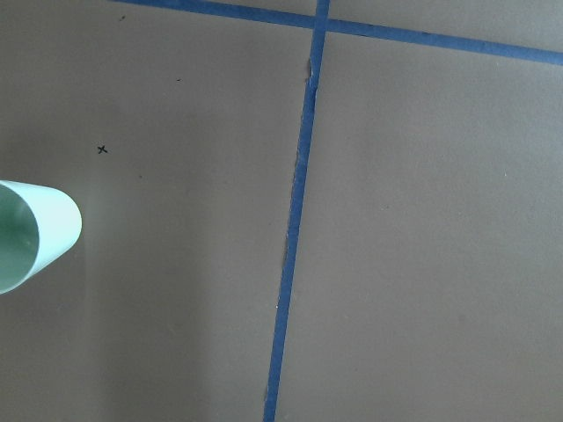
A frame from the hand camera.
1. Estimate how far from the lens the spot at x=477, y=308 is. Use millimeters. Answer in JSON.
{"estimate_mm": 362}
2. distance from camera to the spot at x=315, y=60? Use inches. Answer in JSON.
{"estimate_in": 13}
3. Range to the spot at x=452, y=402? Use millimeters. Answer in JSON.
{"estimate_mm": 369}
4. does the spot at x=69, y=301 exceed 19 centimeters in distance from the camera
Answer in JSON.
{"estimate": true}
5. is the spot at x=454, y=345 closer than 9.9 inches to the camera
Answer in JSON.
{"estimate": false}
